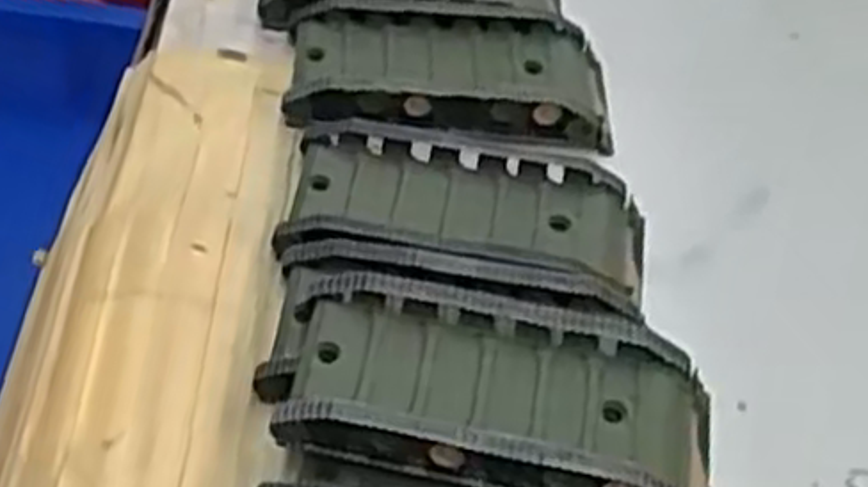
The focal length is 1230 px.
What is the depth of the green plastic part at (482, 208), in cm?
33.4
